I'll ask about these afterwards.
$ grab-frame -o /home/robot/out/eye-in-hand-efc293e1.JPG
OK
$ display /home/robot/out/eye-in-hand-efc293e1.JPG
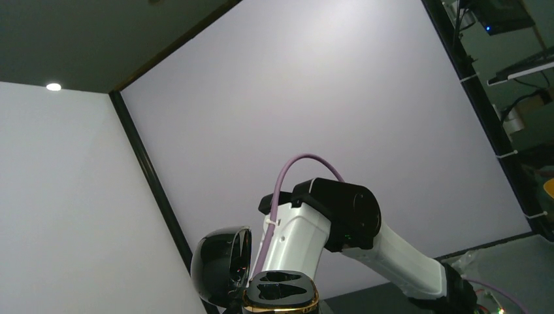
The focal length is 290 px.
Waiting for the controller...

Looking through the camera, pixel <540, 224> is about 669 millimetres away.
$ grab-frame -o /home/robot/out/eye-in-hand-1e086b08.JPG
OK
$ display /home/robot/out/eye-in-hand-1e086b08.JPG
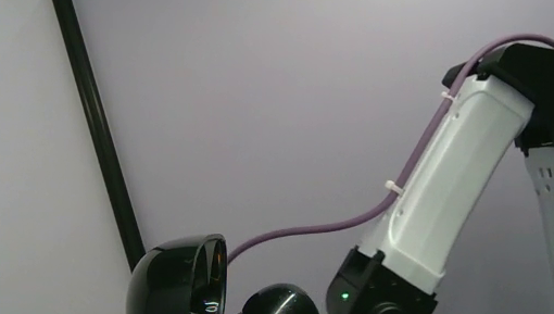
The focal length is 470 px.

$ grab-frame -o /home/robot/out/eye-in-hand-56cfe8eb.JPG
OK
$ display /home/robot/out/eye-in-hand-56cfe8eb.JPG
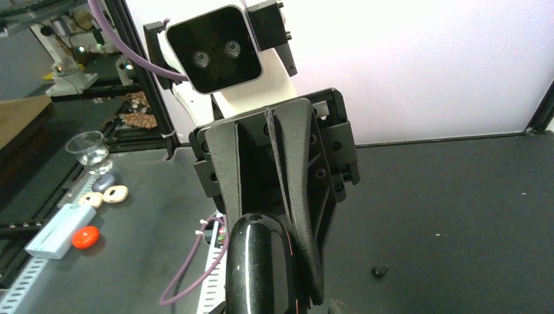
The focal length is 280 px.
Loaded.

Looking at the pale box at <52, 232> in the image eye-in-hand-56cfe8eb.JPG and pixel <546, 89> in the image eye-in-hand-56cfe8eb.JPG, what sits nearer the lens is the pale box at <52, 232> in the image eye-in-hand-56cfe8eb.JPG.
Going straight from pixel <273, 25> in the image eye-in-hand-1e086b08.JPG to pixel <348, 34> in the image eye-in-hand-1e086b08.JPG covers 140 millimetres.
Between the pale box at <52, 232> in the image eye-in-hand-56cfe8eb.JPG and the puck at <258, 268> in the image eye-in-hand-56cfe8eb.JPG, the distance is 677 millimetres.
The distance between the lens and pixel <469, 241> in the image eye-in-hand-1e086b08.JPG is 756 millimetres.
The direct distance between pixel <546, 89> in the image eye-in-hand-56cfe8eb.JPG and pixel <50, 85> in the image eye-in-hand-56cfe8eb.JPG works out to 1678 millimetres.
